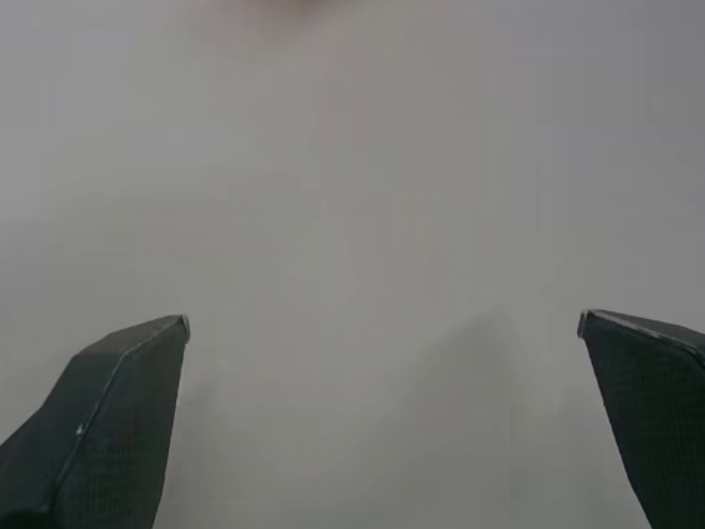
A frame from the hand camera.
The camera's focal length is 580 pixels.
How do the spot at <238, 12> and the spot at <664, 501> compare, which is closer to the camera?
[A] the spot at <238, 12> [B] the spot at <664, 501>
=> [B] the spot at <664, 501>
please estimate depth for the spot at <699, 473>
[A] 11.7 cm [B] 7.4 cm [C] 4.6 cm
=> [B] 7.4 cm
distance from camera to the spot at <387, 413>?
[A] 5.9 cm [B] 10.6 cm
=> [B] 10.6 cm
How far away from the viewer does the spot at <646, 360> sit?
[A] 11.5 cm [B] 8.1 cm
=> [B] 8.1 cm
